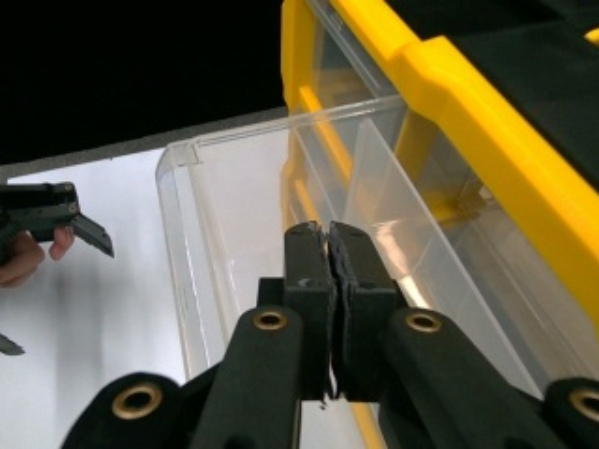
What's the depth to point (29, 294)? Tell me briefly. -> Point (29, 294) sits 42 centimetres from the camera.
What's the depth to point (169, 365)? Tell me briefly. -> Point (169, 365) sits 38 centimetres from the camera.
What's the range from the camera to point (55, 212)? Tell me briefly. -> Seen from the camera, point (55, 212) lies at a depth of 32 centimetres.
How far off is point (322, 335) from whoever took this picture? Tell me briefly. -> Seen from the camera, point (322, 335) lies at a depth of 8 centimetres.
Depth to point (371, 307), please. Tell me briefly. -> Point (371, 307) lies at roughly 8 centimetres from the camera.
